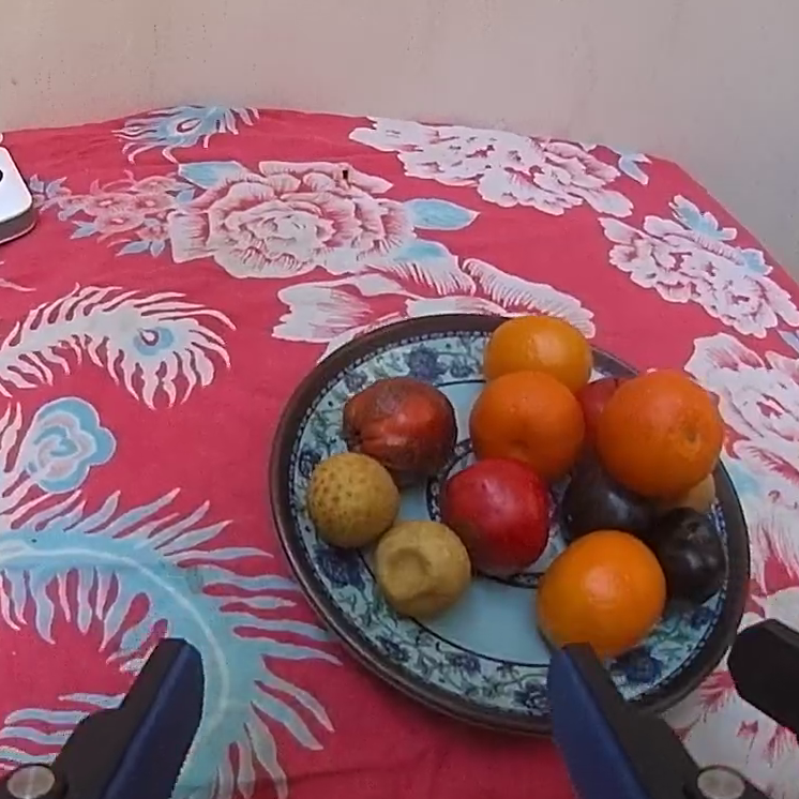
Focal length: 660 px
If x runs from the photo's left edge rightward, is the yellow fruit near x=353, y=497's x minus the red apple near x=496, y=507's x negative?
yes

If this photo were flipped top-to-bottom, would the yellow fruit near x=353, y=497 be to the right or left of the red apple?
left

